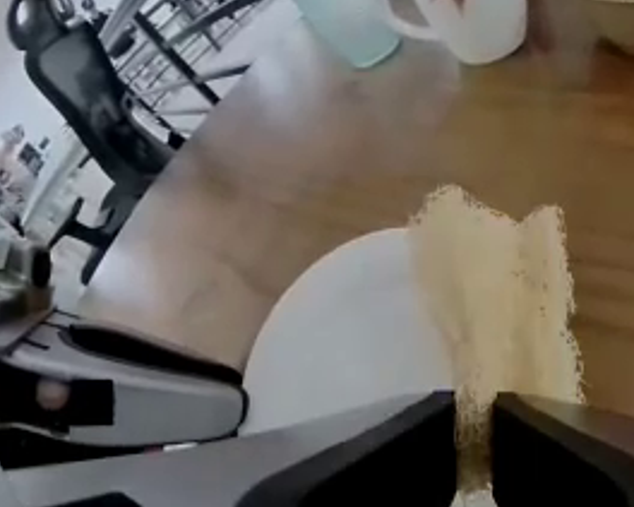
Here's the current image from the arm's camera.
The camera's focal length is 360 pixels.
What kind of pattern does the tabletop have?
The tabletop has a brown wood-grain pattern.
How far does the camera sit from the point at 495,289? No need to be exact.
It's roughly 0.10 metres from the lens.
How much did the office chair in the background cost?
I can't tell the chair's price from this photo.
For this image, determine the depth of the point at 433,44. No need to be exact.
0.27 metres.
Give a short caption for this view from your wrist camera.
Gripper holding a pale yellow item over a table
